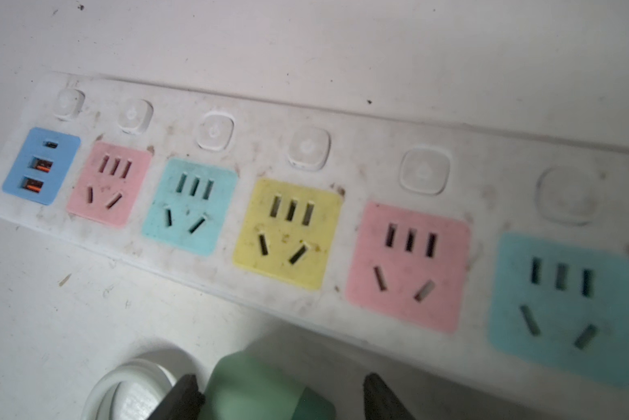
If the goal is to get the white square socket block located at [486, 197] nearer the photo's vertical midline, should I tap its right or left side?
Right.
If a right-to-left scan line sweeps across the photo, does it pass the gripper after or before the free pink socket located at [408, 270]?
After.
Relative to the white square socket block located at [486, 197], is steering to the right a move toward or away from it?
Toward.
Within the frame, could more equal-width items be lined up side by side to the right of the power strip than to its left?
No.
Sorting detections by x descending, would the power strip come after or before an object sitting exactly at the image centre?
Before.
